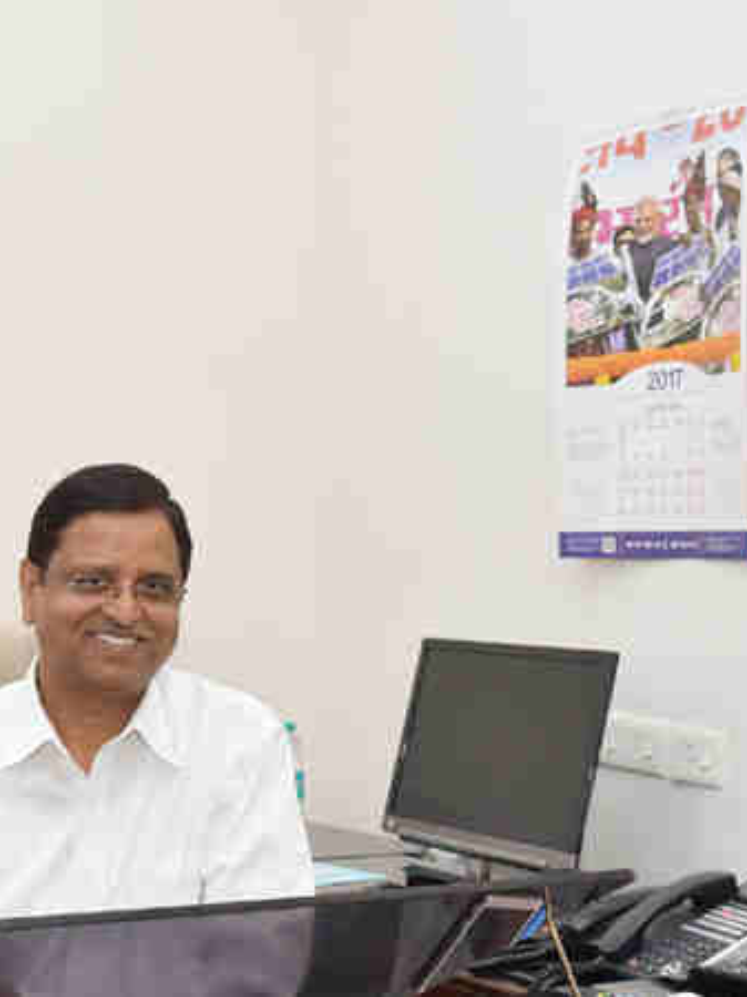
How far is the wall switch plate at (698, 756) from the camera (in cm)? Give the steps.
Edge pixels: (698, 727), (698, 786)
Real size ≈ 8.7 cm
Size in pixels = 786 - 727 = 59 px
Focal length ≈ 1690 px
Depth = focal length × real size / size in pixels = 1690 × 8.7 / 59 = 249.2 cm
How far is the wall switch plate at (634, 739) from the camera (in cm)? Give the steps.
Edge pixels: (630, 713), (630, 771)
Real size ≈ 9.0 cm
Size in pixels = 771 - 713 = 58 px
Depth = focal length × real size / size in pixels = 1690 × 9.0 / 58 = 262.2 cm
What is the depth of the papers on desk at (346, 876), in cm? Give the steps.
Edge pixels: (313, 877), (388, 877)
Real size ≈ 11.1 cm
Size in pixels = 388 - 313 = 75 px
Depth = focal length × real size / size in pixels = 1690 × 11.1 / 75 = 250.1 cm
